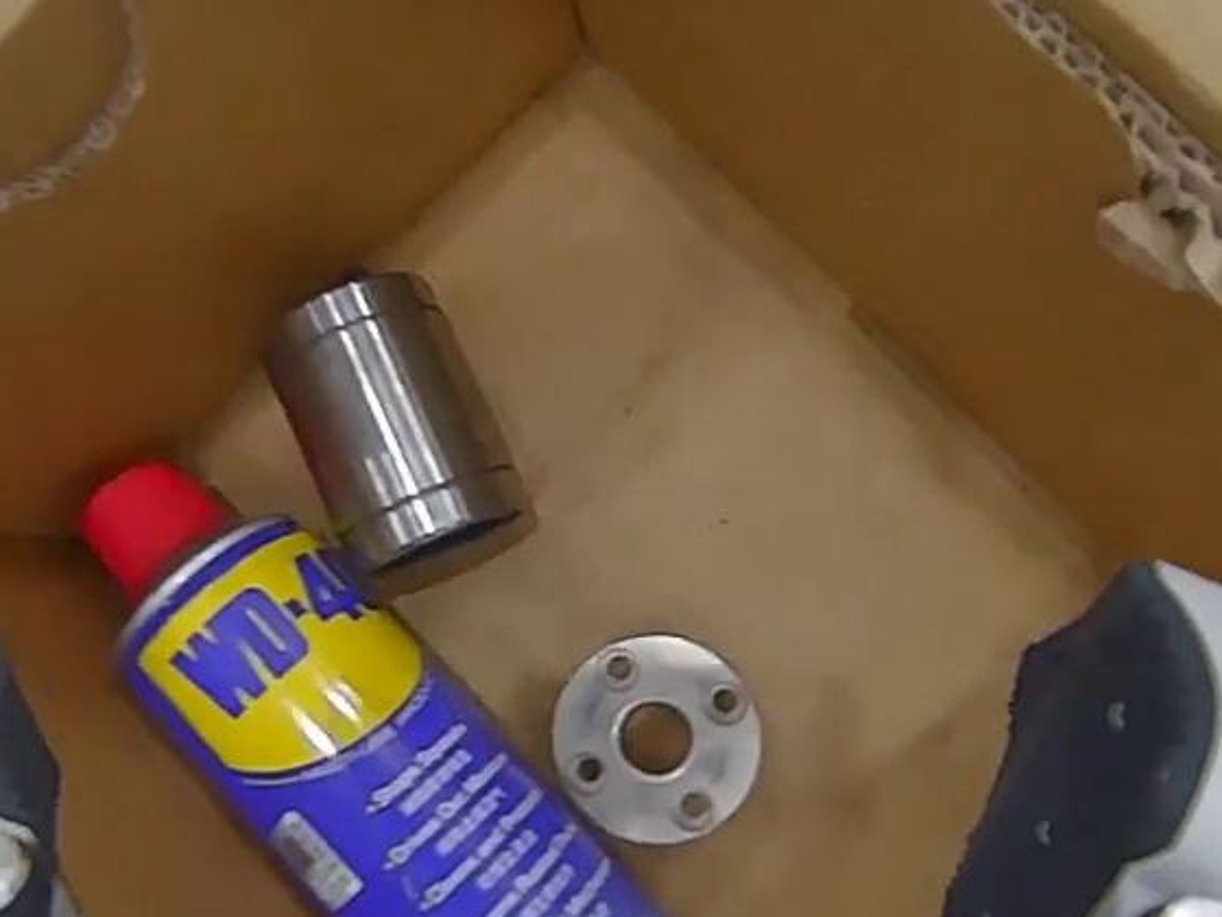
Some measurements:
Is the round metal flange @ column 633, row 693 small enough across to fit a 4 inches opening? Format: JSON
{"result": true}
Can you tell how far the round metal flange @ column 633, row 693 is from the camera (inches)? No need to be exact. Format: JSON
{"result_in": 11}
